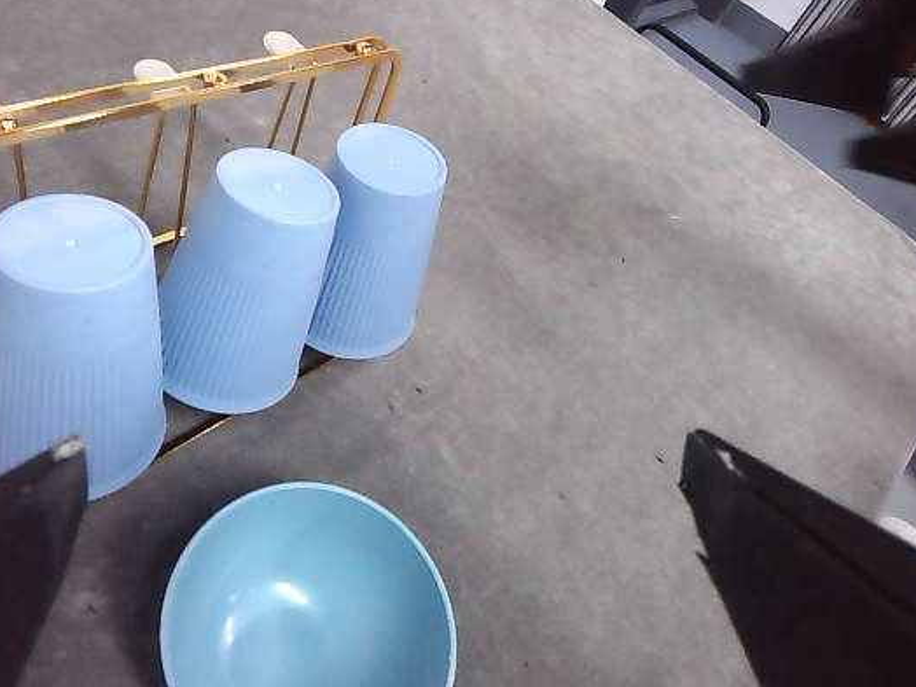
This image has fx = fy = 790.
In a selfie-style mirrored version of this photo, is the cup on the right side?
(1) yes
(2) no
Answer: (1)
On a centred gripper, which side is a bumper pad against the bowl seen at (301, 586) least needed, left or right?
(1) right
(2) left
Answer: (1)
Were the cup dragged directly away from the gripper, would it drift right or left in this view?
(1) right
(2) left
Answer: (2)
